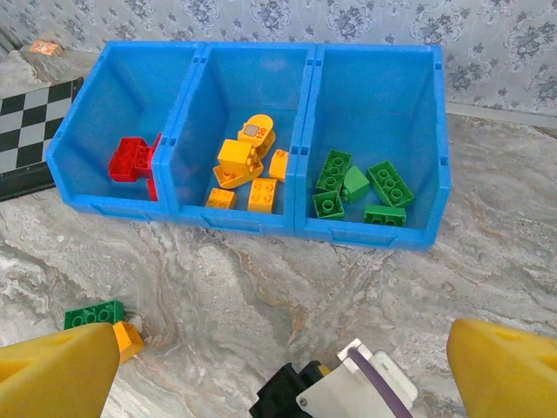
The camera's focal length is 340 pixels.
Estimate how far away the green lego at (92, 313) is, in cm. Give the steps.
Physical size ≈ 7.0 cm
Opposite edges: (64, 317), (124, 310)
Apparent size = √((124 - 64)² + (317 - 310)²) = 60 px
Distance from the camera = focal length × physical size / apparent size = 340 × 7.0 / 60 = 39.7 cm
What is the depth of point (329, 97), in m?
0.493
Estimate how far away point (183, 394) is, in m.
0.373
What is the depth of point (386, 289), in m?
0.400
